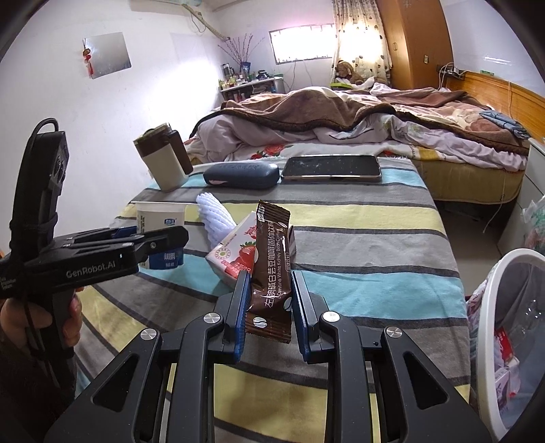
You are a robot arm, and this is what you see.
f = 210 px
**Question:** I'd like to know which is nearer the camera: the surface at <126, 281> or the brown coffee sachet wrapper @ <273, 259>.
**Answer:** brown coffee sachet wrapper @ <273, 259>

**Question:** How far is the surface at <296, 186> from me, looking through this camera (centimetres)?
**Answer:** 30.4

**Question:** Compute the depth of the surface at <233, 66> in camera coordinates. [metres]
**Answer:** 2.188

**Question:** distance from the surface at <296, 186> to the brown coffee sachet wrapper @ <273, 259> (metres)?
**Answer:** 0.204

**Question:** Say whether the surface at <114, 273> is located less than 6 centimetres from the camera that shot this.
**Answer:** nope

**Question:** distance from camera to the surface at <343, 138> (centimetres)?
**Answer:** 66.2

